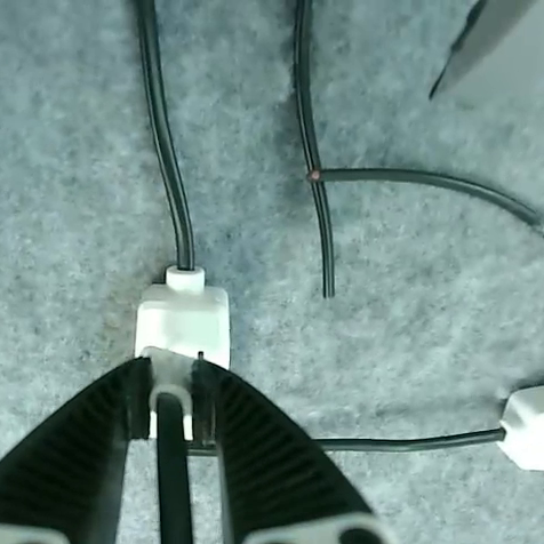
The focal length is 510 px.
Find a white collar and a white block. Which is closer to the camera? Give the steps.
White collar: pixel (172, 368), depth ≈ 13.1 cm
White block: pixel (183, 321), depth ≈ 15.5 cm
Compare the depths: 13.1 < 15.5
Answer: white collar
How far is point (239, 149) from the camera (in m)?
0.155
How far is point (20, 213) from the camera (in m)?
0.152
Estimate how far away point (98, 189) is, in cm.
15.3
